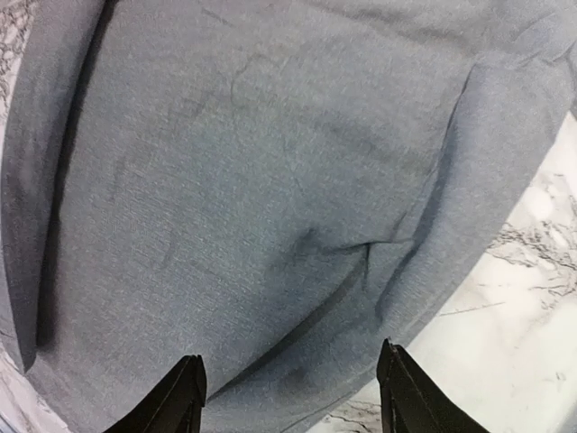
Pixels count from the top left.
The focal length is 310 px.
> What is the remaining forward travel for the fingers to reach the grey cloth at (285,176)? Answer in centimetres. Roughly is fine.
9 centimetres
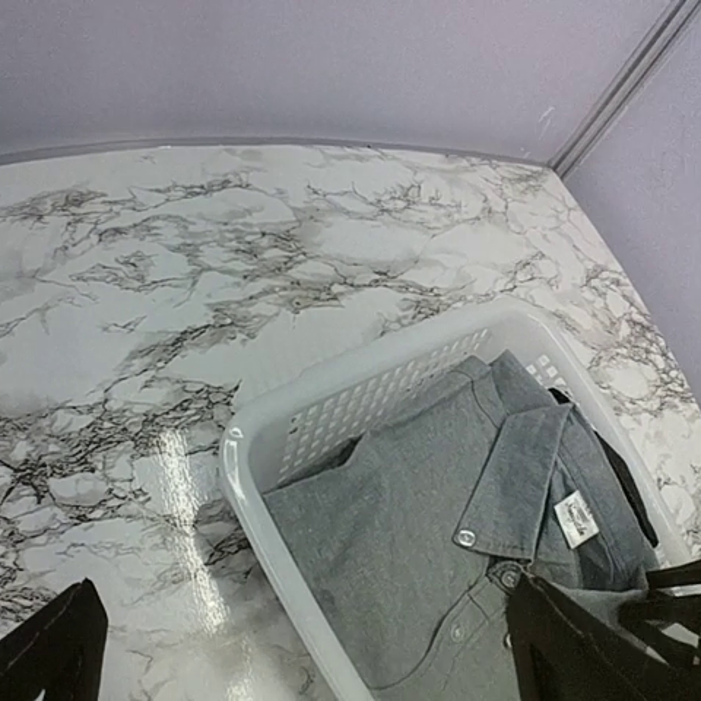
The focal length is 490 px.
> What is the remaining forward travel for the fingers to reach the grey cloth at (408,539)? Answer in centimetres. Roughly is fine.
13 centimetres
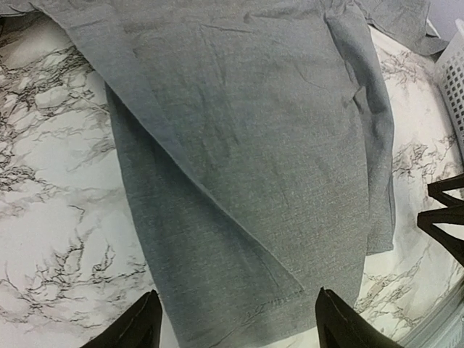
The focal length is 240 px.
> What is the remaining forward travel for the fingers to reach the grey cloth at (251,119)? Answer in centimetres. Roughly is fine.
15 centimetres
